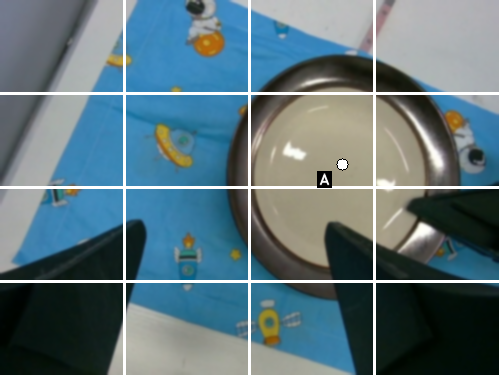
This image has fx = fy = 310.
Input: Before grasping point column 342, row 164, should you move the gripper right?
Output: Yes.
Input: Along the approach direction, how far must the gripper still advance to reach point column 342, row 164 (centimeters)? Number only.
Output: 13.8
